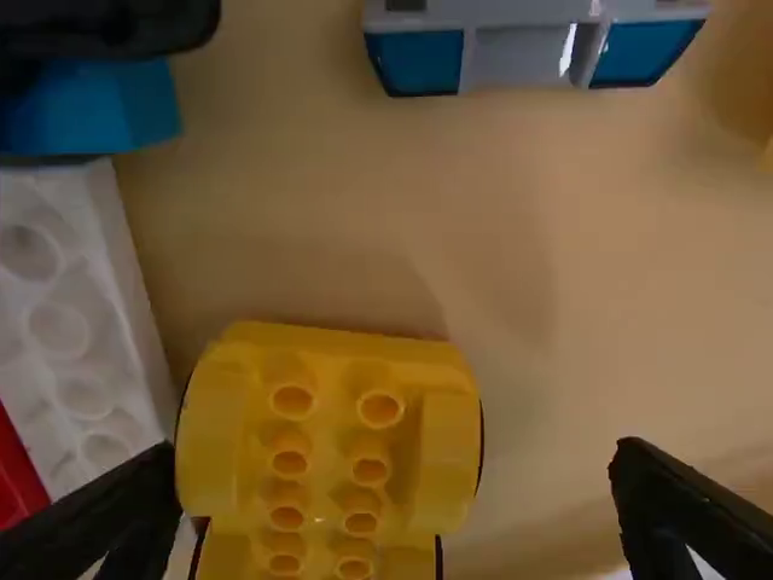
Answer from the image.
To point right at the white studded block located at (82, 320), I need to shift 0.06 m to the left and 0.03 m up.
Along the tool axis, the white studded block located at (82, 320) sits beyond the tool tip by 0.01 m.
